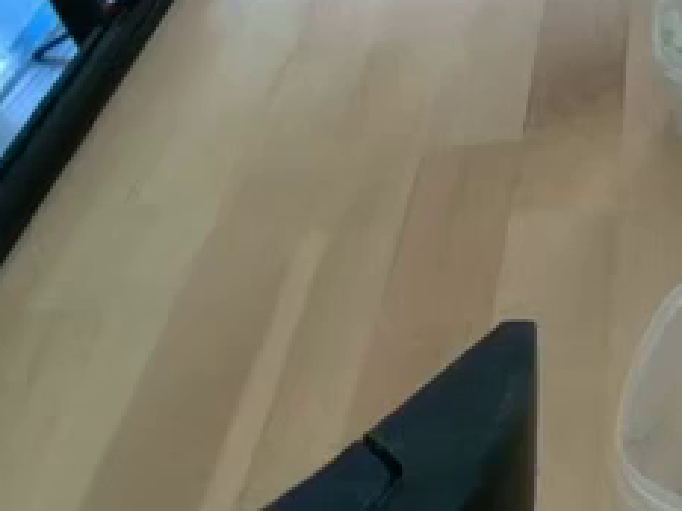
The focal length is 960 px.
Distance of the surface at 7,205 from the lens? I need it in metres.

0.511 m

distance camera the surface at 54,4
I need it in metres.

0.665 m

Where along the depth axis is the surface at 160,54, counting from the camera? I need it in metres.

0.603 m

